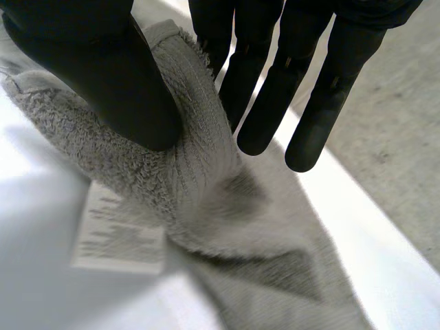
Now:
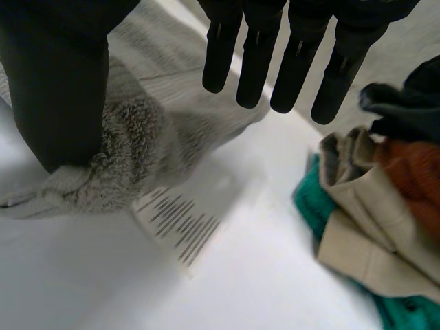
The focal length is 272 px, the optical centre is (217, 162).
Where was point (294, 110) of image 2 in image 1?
[409, 241]
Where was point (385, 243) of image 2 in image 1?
out of view
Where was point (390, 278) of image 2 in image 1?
out of view
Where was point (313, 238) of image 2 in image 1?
out of view
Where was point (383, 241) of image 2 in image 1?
out of view
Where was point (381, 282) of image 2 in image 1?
out of view
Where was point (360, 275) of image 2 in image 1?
out of view
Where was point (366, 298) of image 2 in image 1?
out of view
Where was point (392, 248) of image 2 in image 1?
out of view
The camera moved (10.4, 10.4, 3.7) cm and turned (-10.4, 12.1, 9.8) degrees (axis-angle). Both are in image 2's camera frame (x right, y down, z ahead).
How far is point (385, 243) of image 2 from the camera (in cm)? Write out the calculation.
Same point in image 1: out of view, so can't triangulate
Estimated depth ≈ 18.2 cm
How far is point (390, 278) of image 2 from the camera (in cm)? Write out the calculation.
Same point in image 1: out of view, so can't triangulate
Estimated depth ≈ 18.0 cm
